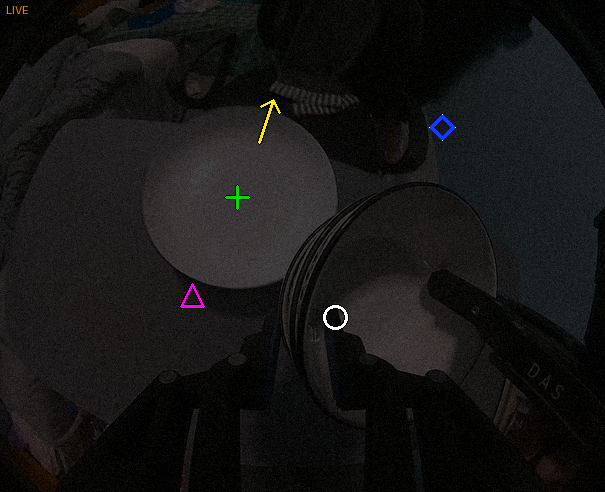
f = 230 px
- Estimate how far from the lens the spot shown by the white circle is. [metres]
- 0.104 m
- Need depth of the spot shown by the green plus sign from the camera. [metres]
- 0.217 m
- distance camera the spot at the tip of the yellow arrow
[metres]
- 0.513 m
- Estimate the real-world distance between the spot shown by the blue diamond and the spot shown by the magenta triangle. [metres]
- 0.961 m
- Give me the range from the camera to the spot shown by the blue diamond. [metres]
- 0.671 m
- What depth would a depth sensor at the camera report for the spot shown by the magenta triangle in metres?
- 0.199 m
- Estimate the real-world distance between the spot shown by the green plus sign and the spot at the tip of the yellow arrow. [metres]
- 0.462 m
